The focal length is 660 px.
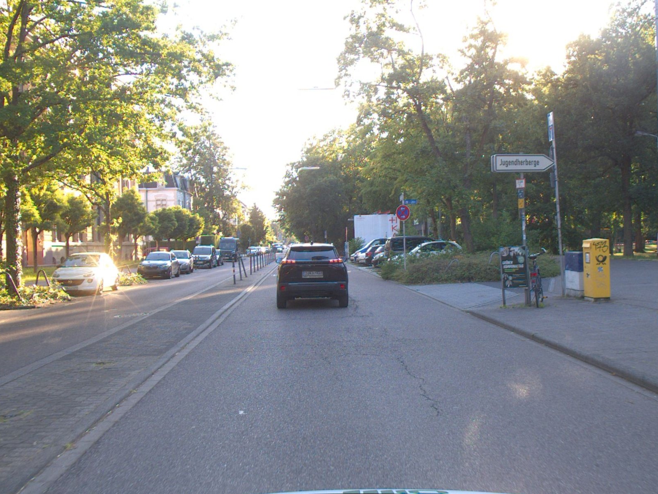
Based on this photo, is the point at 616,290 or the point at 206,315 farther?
the point at 616,290

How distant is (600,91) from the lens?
29.5m

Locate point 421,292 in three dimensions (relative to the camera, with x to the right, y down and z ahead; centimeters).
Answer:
(289, 136, 2060)

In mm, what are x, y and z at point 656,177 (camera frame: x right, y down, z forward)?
(15852, -3222, 31412)

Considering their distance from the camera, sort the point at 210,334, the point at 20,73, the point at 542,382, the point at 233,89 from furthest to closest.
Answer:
the point at 233,89
the point at 20,73
the point at 210,334
the point at 542,382

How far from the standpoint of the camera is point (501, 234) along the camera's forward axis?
28604 millimetres

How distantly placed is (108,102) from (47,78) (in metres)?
2.15

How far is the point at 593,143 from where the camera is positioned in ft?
107

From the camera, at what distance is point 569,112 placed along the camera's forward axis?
107 feet

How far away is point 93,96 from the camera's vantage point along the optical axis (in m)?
17.8

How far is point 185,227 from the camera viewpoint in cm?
7614

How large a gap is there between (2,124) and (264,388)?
12.7 metres

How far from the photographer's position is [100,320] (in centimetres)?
1500

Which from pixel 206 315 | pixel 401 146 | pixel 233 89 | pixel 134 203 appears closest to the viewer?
pixel 206 315

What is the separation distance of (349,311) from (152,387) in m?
8.30

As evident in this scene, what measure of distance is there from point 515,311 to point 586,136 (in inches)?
759

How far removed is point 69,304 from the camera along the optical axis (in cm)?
2055

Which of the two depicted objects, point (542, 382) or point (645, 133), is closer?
point (542, 382)

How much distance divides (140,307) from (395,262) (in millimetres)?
13261

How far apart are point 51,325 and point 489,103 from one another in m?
18.5

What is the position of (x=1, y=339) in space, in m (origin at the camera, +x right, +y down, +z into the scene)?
(-5.86, 1.58, 12.22)

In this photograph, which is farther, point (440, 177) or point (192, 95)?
point (440, 177)

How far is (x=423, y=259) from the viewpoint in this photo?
2687 centimetres
